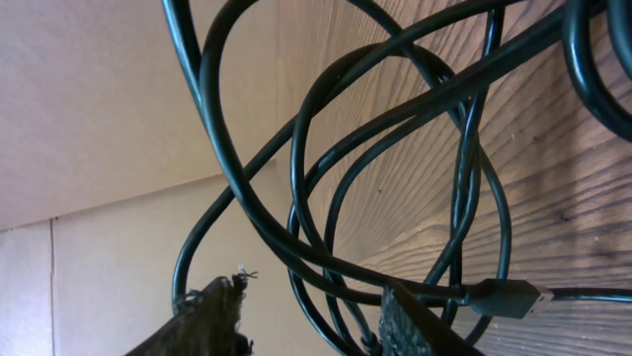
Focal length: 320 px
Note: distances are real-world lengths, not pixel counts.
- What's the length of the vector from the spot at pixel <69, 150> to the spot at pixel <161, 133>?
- approximately 17.1 cm
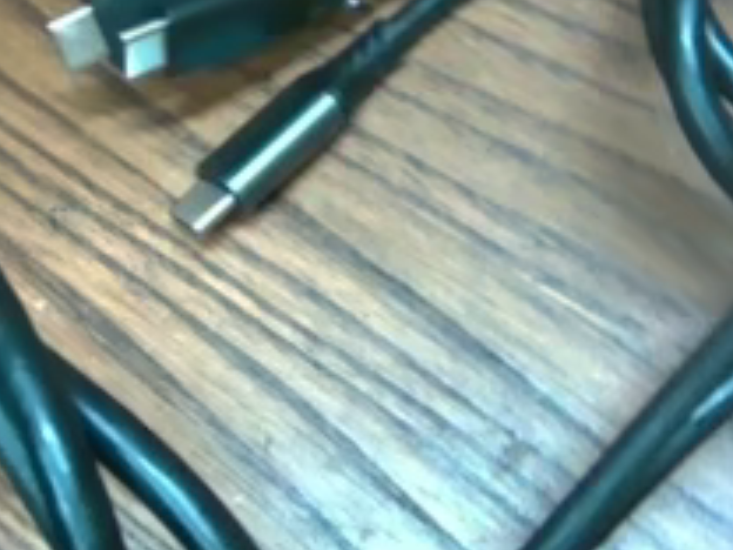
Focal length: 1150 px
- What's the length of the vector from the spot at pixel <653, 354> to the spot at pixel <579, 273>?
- approximately 1.4 cm
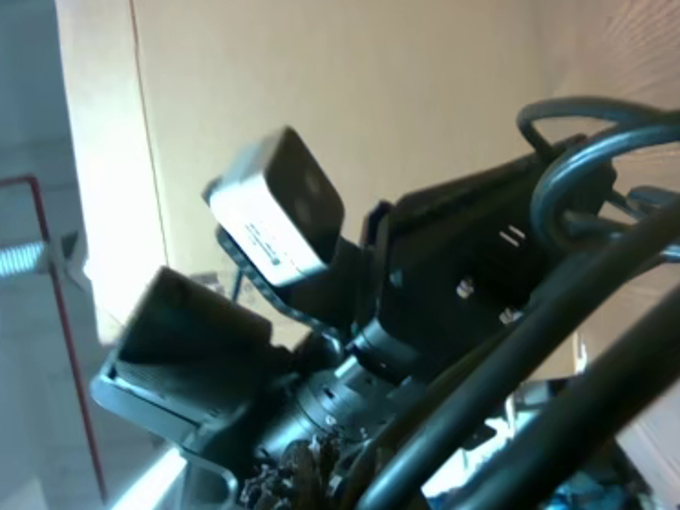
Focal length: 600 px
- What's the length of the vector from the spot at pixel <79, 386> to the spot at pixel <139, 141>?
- approximately 259.8 cm
